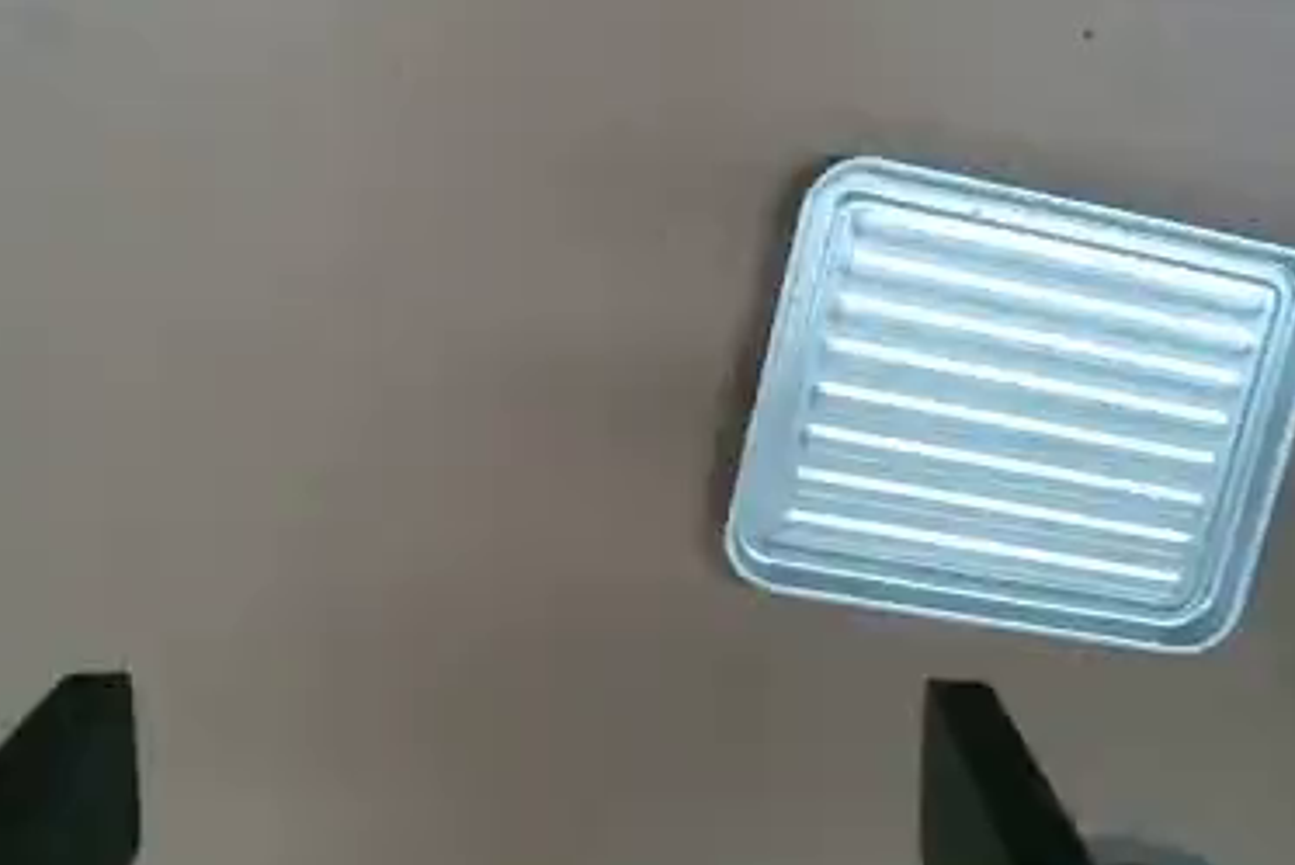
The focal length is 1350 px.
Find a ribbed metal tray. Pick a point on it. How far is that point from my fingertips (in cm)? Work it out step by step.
Where the fingertips would meet: at (538, 699), depth ≈ 15.6 cm
Ribbed metal tray: at (1025, 418), depth ≈ 61.6 cm
Forward = object depth - fingertip depth = 61.6 - 15.6 = 46.0 cm
Right of the fingertips ≈ 19.9 cm
Down from the fingertips ≈ 2.1 cm
Total distance = √(forward² + right² + down²) = √(46.0² + 19.9² + 2.1²) = 50.2 cm
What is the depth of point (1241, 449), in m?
0.633
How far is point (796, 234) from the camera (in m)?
0.578
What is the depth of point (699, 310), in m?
0.591
